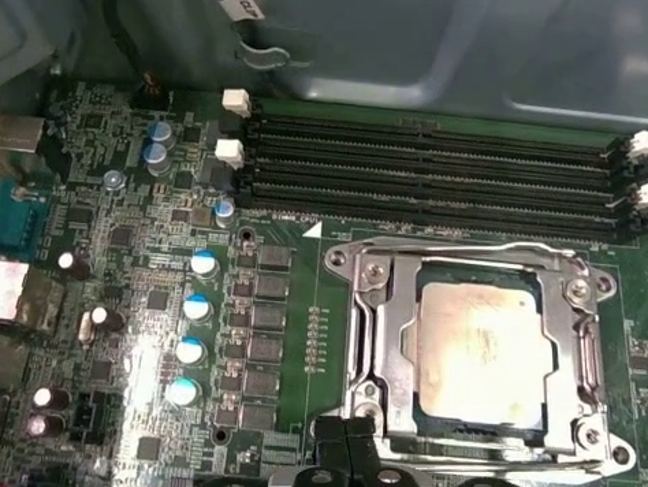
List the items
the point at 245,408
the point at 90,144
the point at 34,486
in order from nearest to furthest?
the point at 34,486 < the point at 245,408 < the point at 90,144

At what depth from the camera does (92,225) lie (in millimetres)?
185

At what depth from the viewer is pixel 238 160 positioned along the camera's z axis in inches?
7.09

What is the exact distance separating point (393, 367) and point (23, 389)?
0.378 feet

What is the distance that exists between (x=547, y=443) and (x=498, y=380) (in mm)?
23

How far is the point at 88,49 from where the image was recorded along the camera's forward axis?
7.28 inches

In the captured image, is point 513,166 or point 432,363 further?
point 513,166

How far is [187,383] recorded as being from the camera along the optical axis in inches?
6.45

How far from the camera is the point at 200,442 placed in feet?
0.545

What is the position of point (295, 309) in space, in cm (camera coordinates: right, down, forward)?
(-0.9, 2.2, 18.1)

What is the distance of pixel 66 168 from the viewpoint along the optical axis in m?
0.189

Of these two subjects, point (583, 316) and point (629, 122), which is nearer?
point (583, 316)

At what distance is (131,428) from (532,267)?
14.1 cm

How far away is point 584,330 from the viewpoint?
0.182 metres

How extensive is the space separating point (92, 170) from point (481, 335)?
146 mm

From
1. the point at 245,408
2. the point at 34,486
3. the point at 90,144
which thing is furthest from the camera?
the point at 90,144

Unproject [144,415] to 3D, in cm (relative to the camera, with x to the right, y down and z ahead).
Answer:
(-5.6, 5.3, 16.7)

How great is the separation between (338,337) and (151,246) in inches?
2.78

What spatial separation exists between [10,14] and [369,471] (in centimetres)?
14.2

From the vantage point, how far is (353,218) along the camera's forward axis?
0.193 metres

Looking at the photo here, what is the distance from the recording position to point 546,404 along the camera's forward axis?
0.172m

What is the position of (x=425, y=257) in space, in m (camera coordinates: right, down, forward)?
(0.034, 0.005, 0.186)

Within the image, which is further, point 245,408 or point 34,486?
point 245,408
